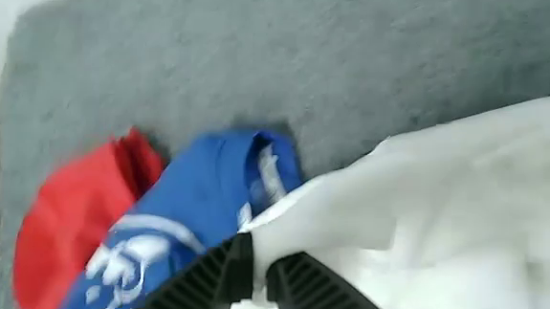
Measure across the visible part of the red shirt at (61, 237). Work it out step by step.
Real size ≈ 17.0 cm
Endpoints: (18, 304), (135, 128)
Size in pixels = √((135 − 18)² + (304 − 128)²) = 211 px
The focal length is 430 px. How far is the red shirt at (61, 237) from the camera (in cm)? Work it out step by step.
Depth = focal length × real size ÷ size in pixels = 430 × 17.0 ÷ 211 = 34.6 cm
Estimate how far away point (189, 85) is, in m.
0.38
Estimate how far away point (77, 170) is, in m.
0.36
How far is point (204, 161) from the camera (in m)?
0.31
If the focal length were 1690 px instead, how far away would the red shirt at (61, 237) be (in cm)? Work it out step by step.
Depth = focal length × real size ÷ size in pixels = 1690 × 17.0 ÷ 211 = 136.2 cm
